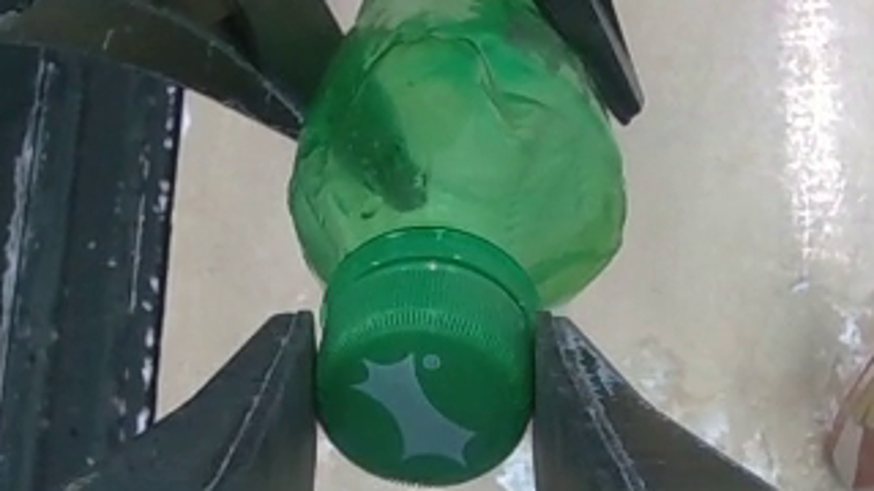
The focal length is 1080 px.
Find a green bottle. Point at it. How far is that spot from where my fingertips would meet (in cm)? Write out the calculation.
Where the fingertips would meet: pixel (426, 339), depth ≈ 14.9 cm
Green bottle: pixel (454, 195), depth ≈ 16.7 cm
Forward = object depth - fingertip depth = 16.7 - 14.9 = 1.8 cm
Right of the fingertips ≈ 0.4 cm
Down from the fingertips ≈ -2.0 cm
Straight-line distance = √(forward² + right² + down²) = √(1.8² + 0.4² + (-2.0)²) = 2.7 cm
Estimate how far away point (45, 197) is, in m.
0.44
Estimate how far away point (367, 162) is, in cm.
17.9
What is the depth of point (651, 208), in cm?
38.7
